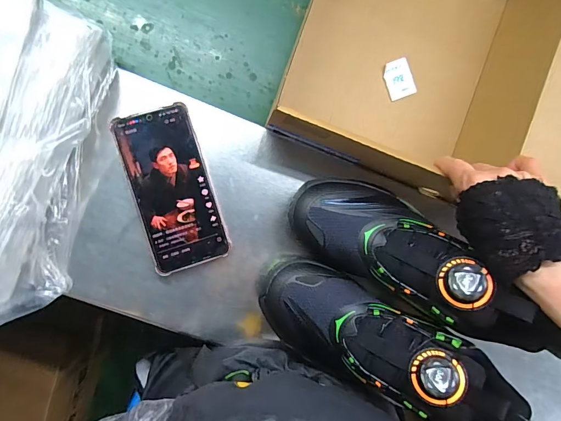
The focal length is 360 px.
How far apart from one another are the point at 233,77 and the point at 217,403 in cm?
33.6

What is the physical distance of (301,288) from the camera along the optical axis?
33.7cm

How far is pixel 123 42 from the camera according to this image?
0.40 m

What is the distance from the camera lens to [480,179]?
289mm

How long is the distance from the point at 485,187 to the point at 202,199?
0.26 meters

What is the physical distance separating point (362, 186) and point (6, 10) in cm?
33.6

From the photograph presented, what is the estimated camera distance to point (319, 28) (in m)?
0.42

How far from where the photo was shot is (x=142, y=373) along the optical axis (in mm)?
481

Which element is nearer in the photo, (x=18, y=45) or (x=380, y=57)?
(x=18, y=45)

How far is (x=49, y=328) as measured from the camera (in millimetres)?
750

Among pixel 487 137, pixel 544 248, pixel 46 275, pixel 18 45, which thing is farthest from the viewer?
pixel 487 137

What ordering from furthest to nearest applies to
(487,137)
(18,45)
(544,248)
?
1. (487,137)
2. (18,45)
3. (544,248)

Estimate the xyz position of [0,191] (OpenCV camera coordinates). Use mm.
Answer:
(-231, -16, 299)

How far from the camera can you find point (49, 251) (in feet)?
1.15

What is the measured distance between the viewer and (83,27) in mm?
320

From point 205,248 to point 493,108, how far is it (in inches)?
14.94

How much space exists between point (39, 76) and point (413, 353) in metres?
0.39

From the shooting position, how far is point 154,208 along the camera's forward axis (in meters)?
0.36

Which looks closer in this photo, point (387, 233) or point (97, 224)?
point (387, 233)

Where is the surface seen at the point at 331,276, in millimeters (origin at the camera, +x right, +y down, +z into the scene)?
(49, 64, 347)

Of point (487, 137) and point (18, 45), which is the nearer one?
point (18, 45)

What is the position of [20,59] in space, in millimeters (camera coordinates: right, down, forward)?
(-210, -122, 292)

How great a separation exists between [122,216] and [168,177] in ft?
0.21
